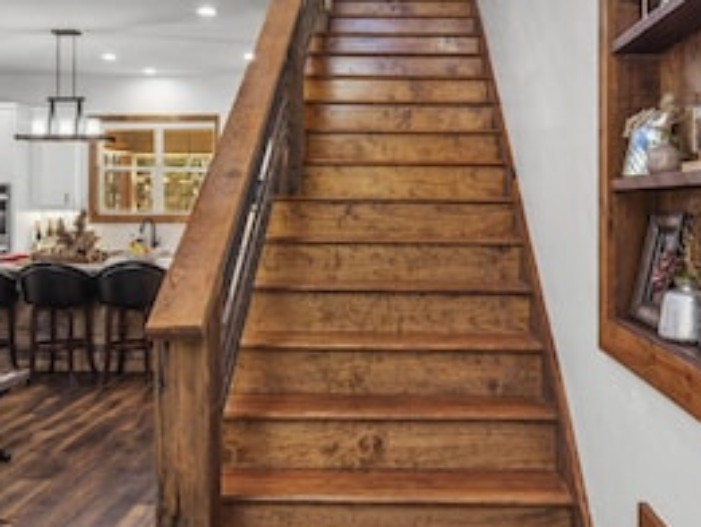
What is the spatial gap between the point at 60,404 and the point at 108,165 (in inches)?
185

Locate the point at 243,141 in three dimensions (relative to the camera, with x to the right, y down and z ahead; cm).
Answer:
(-30, -34, 256)

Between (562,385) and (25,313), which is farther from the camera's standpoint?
(25,313)

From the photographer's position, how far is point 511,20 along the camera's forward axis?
3933 mm

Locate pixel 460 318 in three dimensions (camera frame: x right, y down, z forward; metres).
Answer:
(0.40, 0.19, 3.33)

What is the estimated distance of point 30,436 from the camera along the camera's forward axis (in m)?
5.40

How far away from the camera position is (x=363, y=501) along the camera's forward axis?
2.54m

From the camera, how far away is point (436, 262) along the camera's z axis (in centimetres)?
361

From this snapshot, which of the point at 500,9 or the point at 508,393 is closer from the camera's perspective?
the point at 508,393

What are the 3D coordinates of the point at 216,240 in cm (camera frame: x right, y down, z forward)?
(-33, -6, 228)

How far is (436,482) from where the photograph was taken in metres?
2.67

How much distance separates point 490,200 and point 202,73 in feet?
22.9

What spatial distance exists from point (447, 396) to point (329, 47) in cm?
273

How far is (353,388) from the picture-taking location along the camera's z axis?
3.09 m

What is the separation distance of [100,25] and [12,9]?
2.54ft

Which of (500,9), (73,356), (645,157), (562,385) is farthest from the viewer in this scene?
(73,356)

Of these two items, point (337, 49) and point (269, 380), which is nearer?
point (269, 380)

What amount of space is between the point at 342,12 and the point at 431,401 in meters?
3.42

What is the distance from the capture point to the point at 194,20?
7.13m

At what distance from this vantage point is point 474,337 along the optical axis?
125 inches

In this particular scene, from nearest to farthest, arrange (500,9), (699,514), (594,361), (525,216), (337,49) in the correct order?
(699,514) < (594,361) < (525,216) < (500,9) < (337,49)

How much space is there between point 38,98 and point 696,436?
1016 cm

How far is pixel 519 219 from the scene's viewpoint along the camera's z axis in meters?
3.63
